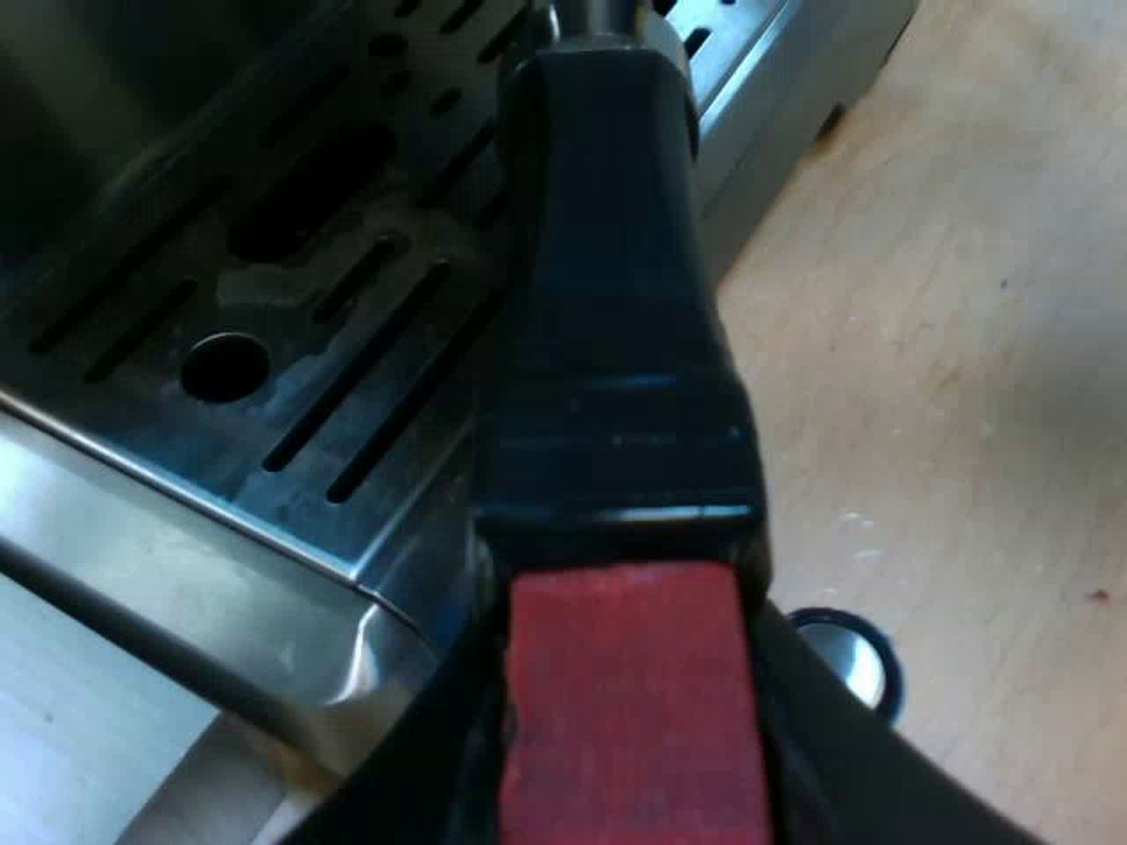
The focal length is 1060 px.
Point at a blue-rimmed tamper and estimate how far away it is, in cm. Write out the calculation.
Pixel: (851, 659)
Edges: (818, 608), (902, 702)
Size in the image = sqrt((902 - 818)^2 + (702 - 608)^2) = 126 px
True size ≈ 2.0 cm
Depth = focal length * true size / size in the image = 1060 * 2.0 / 126 = 16.8 cm
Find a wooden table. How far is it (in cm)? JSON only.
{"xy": [951, 352], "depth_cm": 30.7}
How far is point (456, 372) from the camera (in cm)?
23.1
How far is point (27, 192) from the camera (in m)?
0.239
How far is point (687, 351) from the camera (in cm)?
10.5
